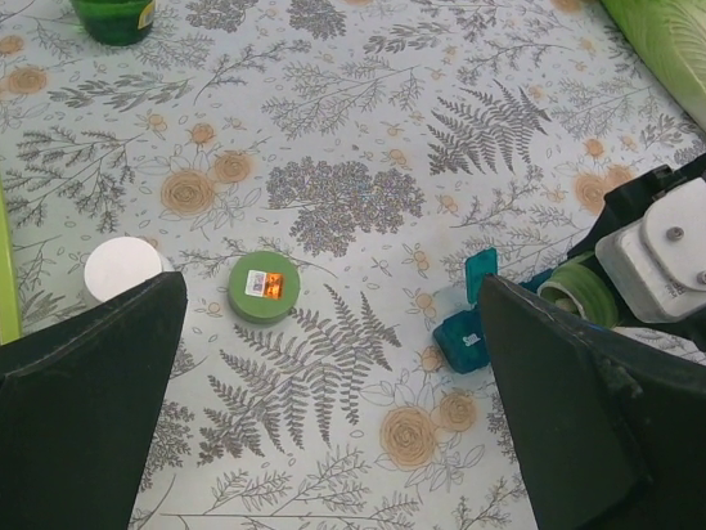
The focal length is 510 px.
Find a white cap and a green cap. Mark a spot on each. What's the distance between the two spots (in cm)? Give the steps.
White cap: at (122, 269), depth ~ 26.2 cm
Green cap: at (264, 286), depth ~ 34.6 cm
Difference across the image ~ 6.5 cm
Depth difference = 34.6 - 26.2 = 8.4 cm
Total distance = sqrt(difference across the image**2 + depth difference**2) = sqrt(6.5**2 + 8.4**2) = 10.6 cm
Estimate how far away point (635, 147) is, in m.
0.509
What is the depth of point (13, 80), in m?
0.392
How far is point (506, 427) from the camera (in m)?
0.357
